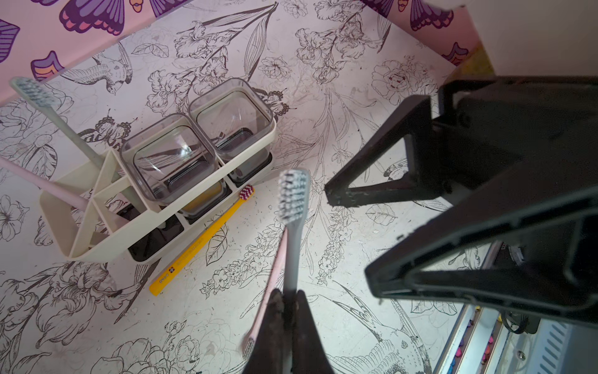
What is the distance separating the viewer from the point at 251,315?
0.882 feet

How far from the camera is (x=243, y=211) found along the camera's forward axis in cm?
31.2

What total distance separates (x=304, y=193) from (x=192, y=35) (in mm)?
479

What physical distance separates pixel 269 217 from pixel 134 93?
1.012 ft

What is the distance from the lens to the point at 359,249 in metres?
0.308

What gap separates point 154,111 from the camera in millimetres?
355

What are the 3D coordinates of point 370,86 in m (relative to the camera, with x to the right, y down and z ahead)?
(0.161, -0.180, 0.415)

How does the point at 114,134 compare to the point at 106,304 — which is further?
the point at 114,134

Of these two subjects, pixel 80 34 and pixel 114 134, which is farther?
pixel 80 34

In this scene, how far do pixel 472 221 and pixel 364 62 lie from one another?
1.493 feet

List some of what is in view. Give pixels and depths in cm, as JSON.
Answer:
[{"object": "yellow toothbrush", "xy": [200, 243], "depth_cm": 28.7}, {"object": "small white oblong toothbrush holder", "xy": [59, 223], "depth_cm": 18.3}, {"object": "floral-printed bench", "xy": [356, 81], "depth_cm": 41.6}, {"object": "grey plastic toothbrush", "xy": [292, 223], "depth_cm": 8.5}]

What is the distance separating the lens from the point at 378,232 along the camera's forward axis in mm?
319

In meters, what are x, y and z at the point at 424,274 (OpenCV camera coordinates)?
(0.052, 0.033, 0.081)

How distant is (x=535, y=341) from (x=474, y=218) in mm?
403

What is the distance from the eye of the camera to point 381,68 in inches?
17.09

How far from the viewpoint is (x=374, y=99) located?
40.5 centimetres

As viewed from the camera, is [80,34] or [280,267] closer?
[280,267]

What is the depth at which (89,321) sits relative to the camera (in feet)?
0.824
